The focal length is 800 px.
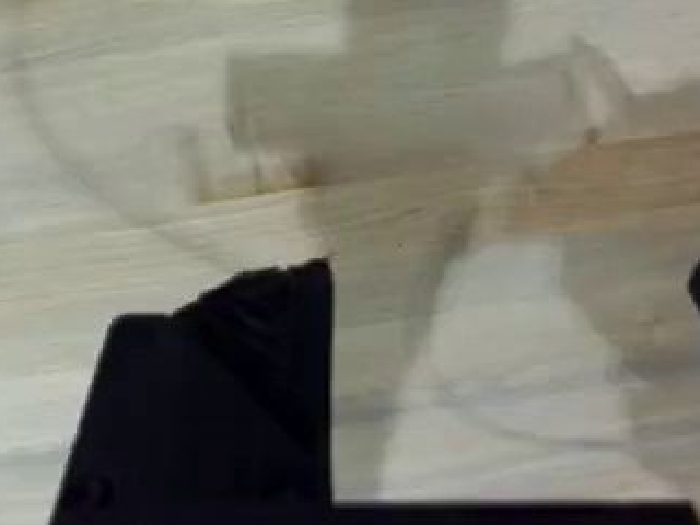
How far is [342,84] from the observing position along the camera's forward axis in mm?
448

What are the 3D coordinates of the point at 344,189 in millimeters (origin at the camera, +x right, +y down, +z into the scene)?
(-3, -43, 467)

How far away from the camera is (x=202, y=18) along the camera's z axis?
429mm

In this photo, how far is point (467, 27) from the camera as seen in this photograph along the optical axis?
1.455 feet

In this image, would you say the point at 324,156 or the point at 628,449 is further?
the point at 628,449

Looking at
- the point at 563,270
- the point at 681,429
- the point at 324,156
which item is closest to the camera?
the point at 324,156

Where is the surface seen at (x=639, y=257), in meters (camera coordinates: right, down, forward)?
(0.179, -0.004, 0.498)

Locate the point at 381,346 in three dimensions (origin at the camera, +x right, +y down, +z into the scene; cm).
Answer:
(2.0, 5.2, 50.2)

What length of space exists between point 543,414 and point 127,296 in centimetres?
27.6

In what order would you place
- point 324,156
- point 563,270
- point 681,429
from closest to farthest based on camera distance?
point 324,156 < point 563,270 < point 681,429

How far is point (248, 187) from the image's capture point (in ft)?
1.515

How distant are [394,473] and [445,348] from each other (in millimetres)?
93

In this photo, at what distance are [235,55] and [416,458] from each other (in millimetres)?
281

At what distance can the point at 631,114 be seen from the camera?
1.536 ft

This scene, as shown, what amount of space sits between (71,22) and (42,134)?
0.064m

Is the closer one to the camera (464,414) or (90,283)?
(90,283)

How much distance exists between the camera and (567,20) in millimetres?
447

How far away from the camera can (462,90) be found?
17.90 inches

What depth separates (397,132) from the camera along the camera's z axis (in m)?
0.459

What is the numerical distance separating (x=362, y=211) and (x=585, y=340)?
168 mm

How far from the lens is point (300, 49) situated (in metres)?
0.439

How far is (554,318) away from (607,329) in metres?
0.036

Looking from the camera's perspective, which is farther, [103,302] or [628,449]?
[628,449]
